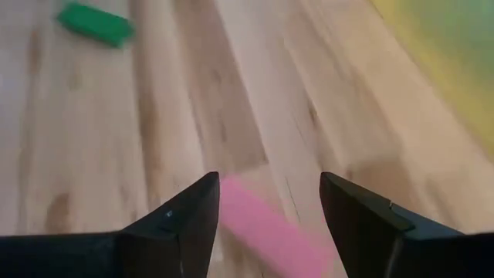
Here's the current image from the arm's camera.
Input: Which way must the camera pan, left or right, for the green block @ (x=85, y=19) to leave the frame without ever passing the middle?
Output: right
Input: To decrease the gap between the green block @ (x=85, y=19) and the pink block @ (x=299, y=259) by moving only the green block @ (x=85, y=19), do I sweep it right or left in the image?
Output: right
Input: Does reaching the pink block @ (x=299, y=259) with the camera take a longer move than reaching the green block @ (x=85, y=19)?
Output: no
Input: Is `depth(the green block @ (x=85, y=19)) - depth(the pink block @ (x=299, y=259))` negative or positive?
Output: positive
